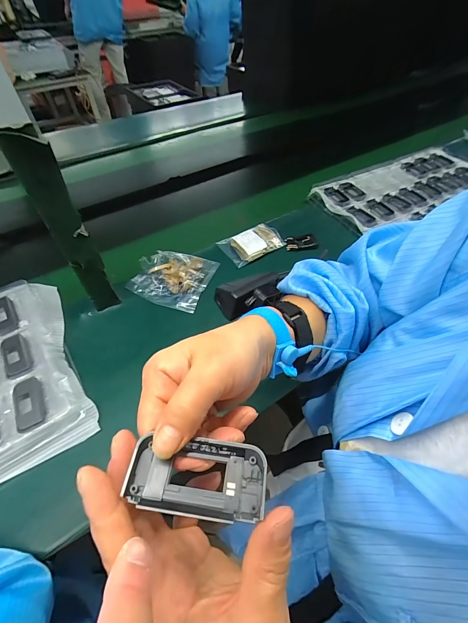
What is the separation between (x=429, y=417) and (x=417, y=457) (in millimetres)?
39

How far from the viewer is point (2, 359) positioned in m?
0.445

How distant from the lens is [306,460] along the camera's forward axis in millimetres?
425

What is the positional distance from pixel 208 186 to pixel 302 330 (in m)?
0.718

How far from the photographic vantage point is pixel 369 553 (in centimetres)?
20.7

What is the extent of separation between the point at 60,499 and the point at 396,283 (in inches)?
18.11

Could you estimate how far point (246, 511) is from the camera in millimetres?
154

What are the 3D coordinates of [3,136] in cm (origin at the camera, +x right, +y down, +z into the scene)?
(-24.6, -18.6, 31.1)

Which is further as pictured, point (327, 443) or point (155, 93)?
point (155, 93)

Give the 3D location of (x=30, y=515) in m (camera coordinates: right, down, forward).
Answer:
(-0.246, 0.247, 0.353)

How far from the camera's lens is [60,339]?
487mm

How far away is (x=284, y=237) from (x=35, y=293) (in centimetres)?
51.1

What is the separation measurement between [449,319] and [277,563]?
206 millimetres

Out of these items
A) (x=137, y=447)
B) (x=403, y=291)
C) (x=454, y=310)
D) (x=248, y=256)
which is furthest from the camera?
(x=248, y=256)

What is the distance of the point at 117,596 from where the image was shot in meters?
0.110

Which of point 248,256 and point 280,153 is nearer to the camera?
point 248,256

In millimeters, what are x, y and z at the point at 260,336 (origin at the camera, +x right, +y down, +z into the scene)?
(20, 19, 217)

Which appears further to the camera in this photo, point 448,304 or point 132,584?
point 448,304

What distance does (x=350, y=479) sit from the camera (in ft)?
0.774

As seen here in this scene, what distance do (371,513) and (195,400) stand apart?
0.159 m

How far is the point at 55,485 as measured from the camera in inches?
14.65

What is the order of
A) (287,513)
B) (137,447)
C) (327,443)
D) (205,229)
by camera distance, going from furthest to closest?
1. (205,229)
2. (327,443)
3. (137,447)
4. (287,513)

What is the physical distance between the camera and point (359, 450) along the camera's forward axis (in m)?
0.250
